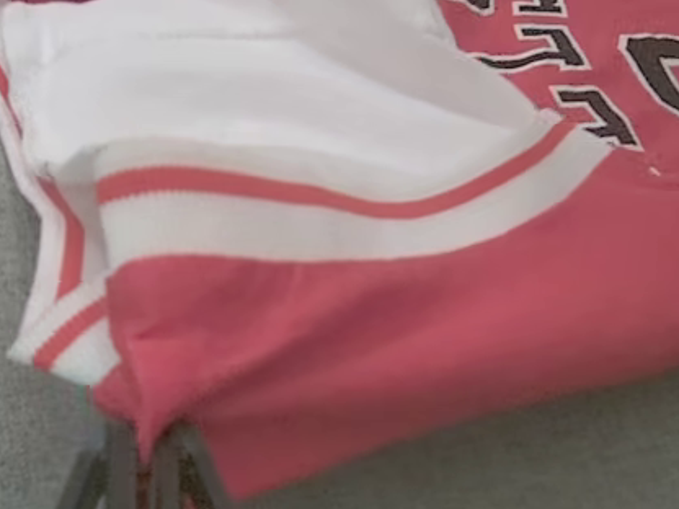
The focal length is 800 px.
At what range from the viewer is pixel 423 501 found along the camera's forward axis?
0.162 m

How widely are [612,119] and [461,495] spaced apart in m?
0.137

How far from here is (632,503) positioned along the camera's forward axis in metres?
0.183

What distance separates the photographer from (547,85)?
10.21 inches

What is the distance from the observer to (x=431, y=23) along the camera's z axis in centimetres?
21.9

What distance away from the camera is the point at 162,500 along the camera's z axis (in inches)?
3.24

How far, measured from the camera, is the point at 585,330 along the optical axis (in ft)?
0.535

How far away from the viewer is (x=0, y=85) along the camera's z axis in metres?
0.184

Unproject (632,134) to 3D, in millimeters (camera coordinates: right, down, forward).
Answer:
(81, -33, 259)

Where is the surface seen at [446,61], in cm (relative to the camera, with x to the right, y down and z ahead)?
(2.4, -4.5, 20.9)

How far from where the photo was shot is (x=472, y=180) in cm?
17.6

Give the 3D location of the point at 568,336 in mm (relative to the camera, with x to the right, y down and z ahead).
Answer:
(41, 16, 160)

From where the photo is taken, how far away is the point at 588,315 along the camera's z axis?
0.544 ft
